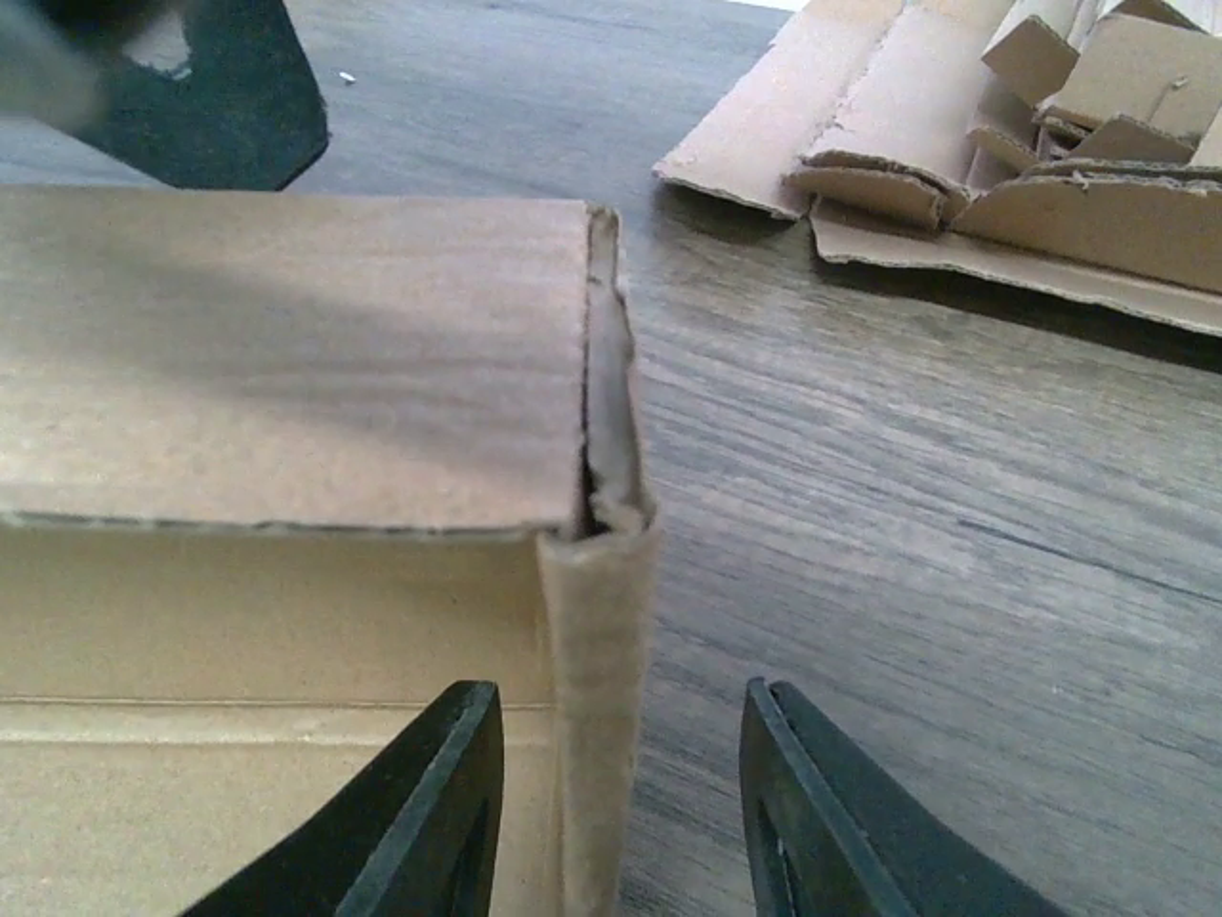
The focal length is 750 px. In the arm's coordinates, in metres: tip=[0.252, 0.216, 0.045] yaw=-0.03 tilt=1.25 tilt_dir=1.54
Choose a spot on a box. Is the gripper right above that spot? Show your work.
Box: at (1012, 142)
Spot straight below the gripper: (613, 834)
Gap right in the picture ≈ 0.139 m
Gap up in the picture ≈ 0.223 m
Picture right, in the arm's axes = (cos(yaw), sin(yaw)) = (cos(-0.03), sin(-0.03)) = (1.000, -0.030)
Picture up, in the arm's axes = (-sin(yaw), cos(yaw)) = (0.030, 1.000)
Move = gap right * picture right + gap up * picture up = 0.139 * (1.000, -0.030) + 0.223 * (0.030, 1.000) = (0.146, 0.219) m
New position = tip + move = (0.252, 0.216) + (0.146, 0.219) = (0.398, 0.435) m
Distance to move = sqrt(0.146^2 + 0.219^2) = 0.263 m
Lined up (within 0.02 m)? 0.263 >= 0.02, so no
